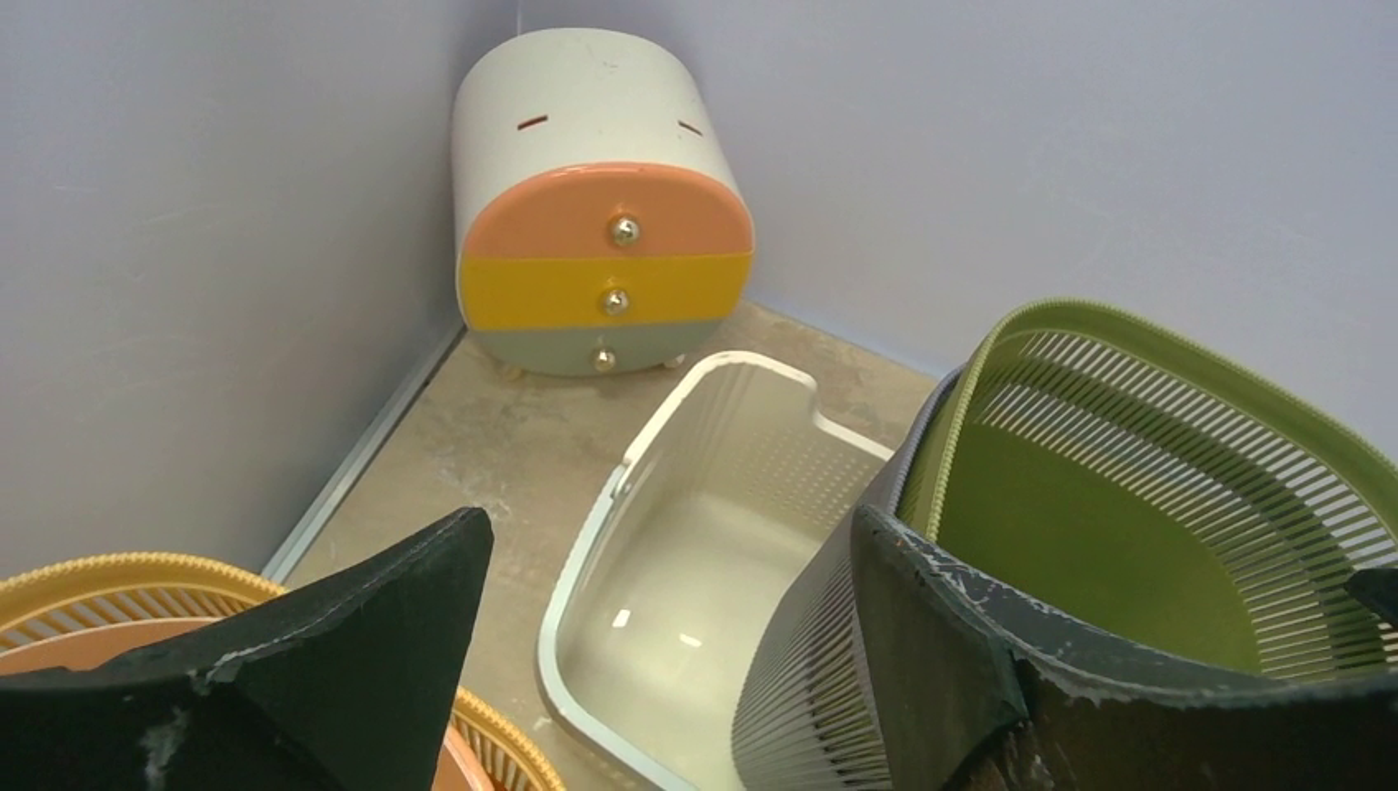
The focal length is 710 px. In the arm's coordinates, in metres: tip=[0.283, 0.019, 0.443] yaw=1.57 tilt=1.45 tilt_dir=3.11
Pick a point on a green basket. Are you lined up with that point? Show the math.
Green basket: at (1133, 482)
Where the gripper would land if lowered straight down: (551, 780)
Offset right in the picture ≈ 0.297 m
Offset up in the picture ≈ 0.128 m
Picture right, in the arm's axes = (cos(yaw), sin(yaw)) = (cos(1.57), sin(1.57)) = (0.001, 1.000)
Picture up, in the arm's axes = (-sin(yaw), cos(yaw)) = (-1.000, 0.001)
Move = offset right × picture right + offset up × picture up = 0.297 × (0.001, 1.000) + 0.128 × (-1.000, 0.001) = (-0.128, 0.297) m
New position = tip + move = (0.283, 0.019) + (-0.128, 0.297) = (0.155, 0.316) m
Distance to move = √((-0.128)² + 0.297²) = 0.323 m
Lined up (within 0.02 m)? 0.323 ≥ 0.02, so no
